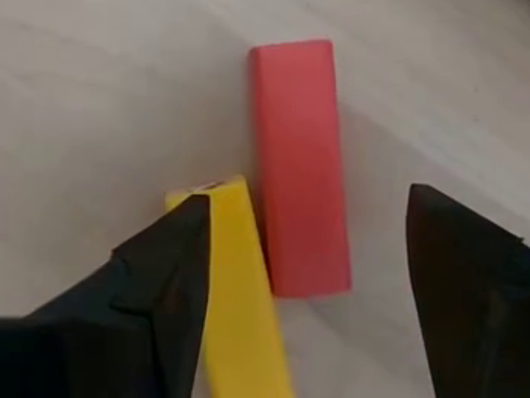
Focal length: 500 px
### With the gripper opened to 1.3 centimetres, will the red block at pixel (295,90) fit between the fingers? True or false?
False.

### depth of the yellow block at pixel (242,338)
14.3 centimetres.

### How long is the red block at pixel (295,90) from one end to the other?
7.3 centimetres.

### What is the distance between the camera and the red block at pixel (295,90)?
14.1 centimetres.

